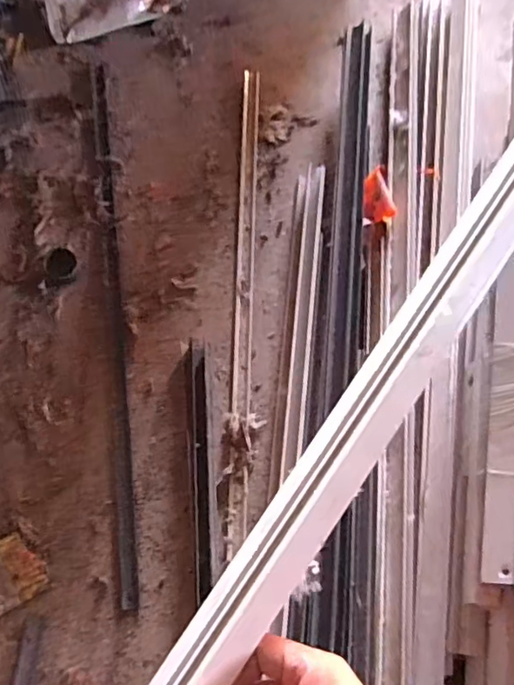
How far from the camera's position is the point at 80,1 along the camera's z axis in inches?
34.60

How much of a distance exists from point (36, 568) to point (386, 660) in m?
0.360

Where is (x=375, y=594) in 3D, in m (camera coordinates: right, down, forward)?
(0.119, 0.251, 0.551)

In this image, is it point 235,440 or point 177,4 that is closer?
point 235,440

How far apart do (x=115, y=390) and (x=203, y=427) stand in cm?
11.2

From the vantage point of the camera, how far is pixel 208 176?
2.610 feet

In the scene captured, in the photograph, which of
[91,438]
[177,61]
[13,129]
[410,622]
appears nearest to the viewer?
[410,622]

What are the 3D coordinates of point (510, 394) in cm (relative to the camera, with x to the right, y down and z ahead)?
(22.6, 5.2, 54.8)

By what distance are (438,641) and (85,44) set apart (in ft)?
2.805

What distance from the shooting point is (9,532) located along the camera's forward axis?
0.559 m

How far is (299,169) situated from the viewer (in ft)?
2.693

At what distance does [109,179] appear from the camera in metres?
0.769

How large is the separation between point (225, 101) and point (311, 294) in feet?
1.021

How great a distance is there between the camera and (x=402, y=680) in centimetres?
50.5

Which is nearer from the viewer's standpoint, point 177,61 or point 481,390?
point 481,390

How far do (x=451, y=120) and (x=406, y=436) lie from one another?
1.459 feet

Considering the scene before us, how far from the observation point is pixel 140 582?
1.827ft

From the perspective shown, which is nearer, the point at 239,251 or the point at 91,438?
the point at 91,438

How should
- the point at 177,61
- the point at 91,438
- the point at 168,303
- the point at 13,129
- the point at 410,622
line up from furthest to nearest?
the point at 177,61 > the point at 13,129 > the point at 168,303 > the point at 91,438 > the point at 410,622

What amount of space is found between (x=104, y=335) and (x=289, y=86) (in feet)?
1.430

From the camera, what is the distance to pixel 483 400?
56.8 cm

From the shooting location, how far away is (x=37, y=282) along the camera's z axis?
69.0 centimetres

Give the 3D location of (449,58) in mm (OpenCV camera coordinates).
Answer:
(250, -361, 909)
